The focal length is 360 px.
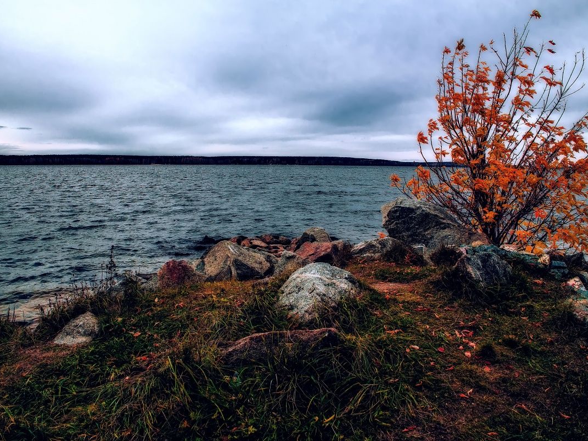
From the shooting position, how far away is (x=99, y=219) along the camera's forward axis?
1014 inches

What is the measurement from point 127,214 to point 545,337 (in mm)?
29195

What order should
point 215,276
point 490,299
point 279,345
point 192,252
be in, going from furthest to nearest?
point 192,252 → point 215,276 → point 490,299 → point 279,345

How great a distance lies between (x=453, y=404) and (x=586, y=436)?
1135mm

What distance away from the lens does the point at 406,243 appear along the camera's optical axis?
33.8 feet

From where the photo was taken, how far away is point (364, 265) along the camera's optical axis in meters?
9.38

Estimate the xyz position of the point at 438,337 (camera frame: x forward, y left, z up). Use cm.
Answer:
(508, -204, -165)

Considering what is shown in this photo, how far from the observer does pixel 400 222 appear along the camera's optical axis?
10.6 meters

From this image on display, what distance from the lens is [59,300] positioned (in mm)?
10246

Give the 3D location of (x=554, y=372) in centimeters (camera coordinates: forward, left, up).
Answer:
(423, -306, -179)

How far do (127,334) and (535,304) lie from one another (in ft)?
21.4

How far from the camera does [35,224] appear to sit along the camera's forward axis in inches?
934

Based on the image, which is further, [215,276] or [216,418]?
[215,276]

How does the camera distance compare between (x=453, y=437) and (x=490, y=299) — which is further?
(x=490, y=299)

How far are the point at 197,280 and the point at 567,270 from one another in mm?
7749

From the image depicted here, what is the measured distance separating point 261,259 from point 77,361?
5856mm

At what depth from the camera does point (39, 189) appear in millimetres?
52027

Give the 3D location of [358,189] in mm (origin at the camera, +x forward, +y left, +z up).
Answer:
(60838, -10903, 5154)

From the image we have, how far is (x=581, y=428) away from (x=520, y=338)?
1.63 meters

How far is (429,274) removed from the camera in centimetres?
753

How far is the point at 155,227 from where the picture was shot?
2290 cm

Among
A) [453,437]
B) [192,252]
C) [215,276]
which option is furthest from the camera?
[192,252]
